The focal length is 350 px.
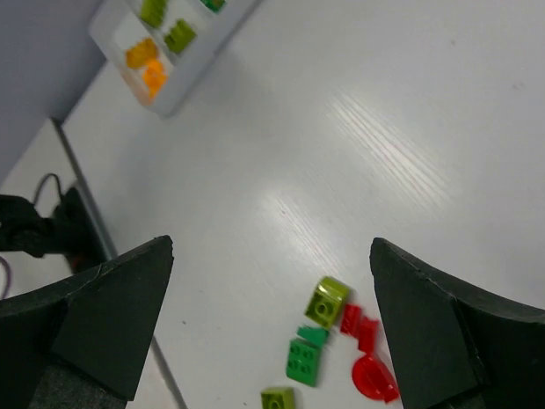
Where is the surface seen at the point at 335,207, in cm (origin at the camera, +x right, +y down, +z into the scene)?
(7.4, 0.3, 40.5)

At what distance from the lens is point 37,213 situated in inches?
21.41

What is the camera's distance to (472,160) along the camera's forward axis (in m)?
0.339

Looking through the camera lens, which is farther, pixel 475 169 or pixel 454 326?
pixel 475 169

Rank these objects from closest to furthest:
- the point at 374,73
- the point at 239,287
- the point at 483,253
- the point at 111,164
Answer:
the point at 483,253
the point at 374,73
the point at 239,287
the point at 111,164

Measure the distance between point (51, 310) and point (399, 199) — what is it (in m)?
0.349

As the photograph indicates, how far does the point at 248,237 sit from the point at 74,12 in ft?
1.769

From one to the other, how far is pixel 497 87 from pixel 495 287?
7.74 inches

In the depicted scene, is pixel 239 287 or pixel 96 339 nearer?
pixel 96 339

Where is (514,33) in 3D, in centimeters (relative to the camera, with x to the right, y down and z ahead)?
(24.3, -17.1, 33.4)

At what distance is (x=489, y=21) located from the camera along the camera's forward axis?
34.7cm

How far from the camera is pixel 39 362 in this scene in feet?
0.232

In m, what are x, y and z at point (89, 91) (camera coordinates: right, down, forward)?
(-0.370, -0.229, 0.701)

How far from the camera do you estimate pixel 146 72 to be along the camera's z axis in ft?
1.960

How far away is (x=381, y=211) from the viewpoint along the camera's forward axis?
1.239 ft

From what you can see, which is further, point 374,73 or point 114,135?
point 114,135

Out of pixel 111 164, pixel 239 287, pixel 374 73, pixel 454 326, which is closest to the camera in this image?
pixel 454 326

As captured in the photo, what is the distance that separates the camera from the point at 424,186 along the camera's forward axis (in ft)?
1.177

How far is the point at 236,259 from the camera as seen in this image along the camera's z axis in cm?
46.6

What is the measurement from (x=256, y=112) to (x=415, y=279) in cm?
41.7

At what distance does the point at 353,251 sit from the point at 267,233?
0.115 meters

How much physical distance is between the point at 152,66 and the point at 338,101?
1.160 ft

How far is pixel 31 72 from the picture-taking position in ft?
2.182
